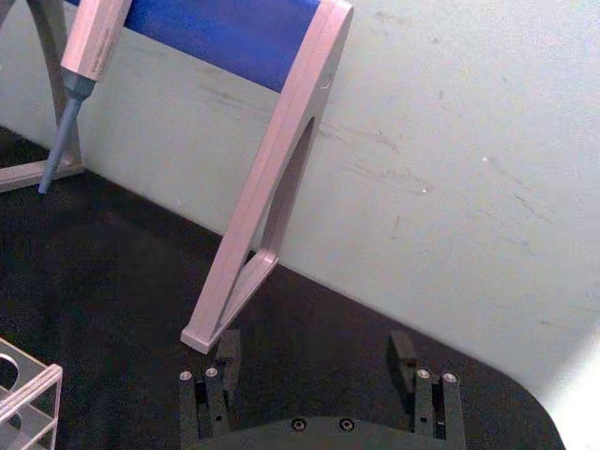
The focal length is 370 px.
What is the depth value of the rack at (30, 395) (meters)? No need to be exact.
0.16m, roughly.

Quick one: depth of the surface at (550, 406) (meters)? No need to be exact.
I'd estimate 0.42m.

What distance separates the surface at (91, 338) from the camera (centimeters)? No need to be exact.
I'd say 28cm.

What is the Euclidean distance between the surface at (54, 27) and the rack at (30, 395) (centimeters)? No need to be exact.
Roughly 36cm.

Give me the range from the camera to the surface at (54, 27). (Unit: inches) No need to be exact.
Somewhere near 14in.

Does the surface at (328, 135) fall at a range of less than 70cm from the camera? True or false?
True

